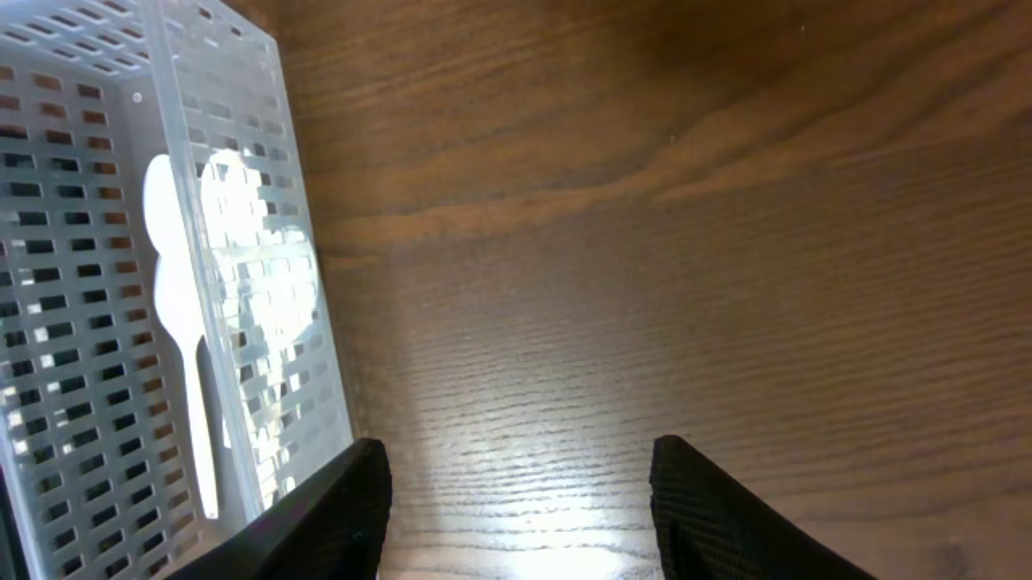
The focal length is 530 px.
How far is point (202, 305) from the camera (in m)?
0.196
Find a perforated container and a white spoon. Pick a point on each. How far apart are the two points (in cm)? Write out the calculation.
Perforated container: pixel (163, 87), depth ~ 19.7 cm
White spoon: pixel (178, 300), depth ~ 29.1 cm
Gap across the image ~ 9.9 cm
Depth gap = 29.1 - 19.7 = 9.4 cm
Total distance = sqrt(gap across the image**2 + depth gap**2) = sqrt(9.9**2 + 9.4**2) = 13.7 cm
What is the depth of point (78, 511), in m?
0.249
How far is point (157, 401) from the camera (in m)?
0.295
